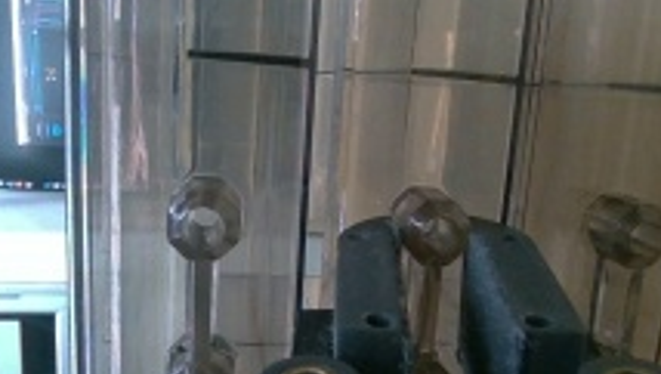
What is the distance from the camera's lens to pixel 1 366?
4.801 feet

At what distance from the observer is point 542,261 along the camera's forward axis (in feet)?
0.283

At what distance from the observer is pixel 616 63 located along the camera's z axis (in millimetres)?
104

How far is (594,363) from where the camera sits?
71 millimetres

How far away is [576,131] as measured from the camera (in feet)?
0.315

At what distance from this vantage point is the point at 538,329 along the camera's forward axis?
0.072 meters

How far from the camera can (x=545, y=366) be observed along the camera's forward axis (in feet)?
0.235

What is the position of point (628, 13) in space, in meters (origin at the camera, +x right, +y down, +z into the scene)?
(0.047, -0.027, 0.106)

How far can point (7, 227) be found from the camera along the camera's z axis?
157.4 cm

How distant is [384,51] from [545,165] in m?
0.029

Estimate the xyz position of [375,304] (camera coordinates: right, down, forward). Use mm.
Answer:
(5, 14, 79)

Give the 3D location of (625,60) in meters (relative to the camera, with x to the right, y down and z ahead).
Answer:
(0.049, -0.021, 0.110)

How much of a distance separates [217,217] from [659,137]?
7.9 cm

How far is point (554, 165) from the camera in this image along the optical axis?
9.7 cm
